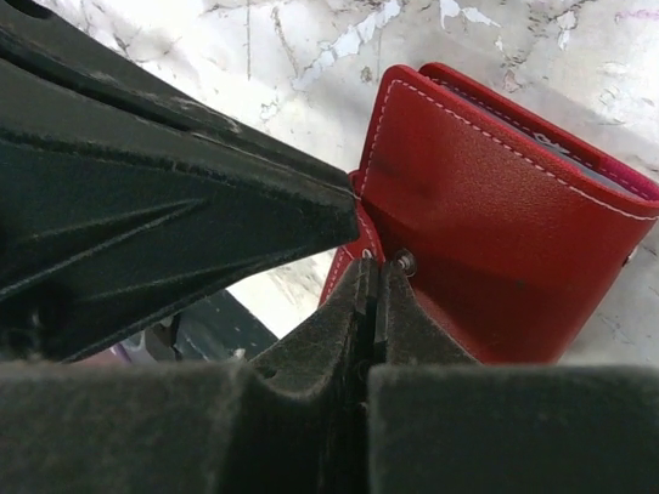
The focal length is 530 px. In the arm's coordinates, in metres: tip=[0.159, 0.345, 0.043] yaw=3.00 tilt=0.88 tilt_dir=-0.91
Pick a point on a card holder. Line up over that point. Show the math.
Card holder: at (519, 215)
Where the gripper would land: (445, 242)
Error right in the picture ≈ 0.037 m
Error up in the picture ≈ 0.022 m
Picture right, in the arm's axes = (cos(yaw), sin(yaw)) = (cos(3.00), sin(3.00)) = (-0.990, 0.141)
Picture up, in the arm's axes = (-sin(yaw), cos(yaw)) = (-0.141, -0.990)
Move = error right * picture right + error up * picture up = 0.037 * (-0.990, 0.141) + 0.022 * (-0.141, -0.990) = (-0.040, -0.017) m
New position = tip + move = (0.159, 0.345) + (-0.040, -0.017) = (0.119, 0.328) m
Length of the move = sqrt((-0.040)^2 + (-0.017)^2) = 0.043 m
Lined up before moving (within 0.02 m)? 0.043 >= 0.02, so no
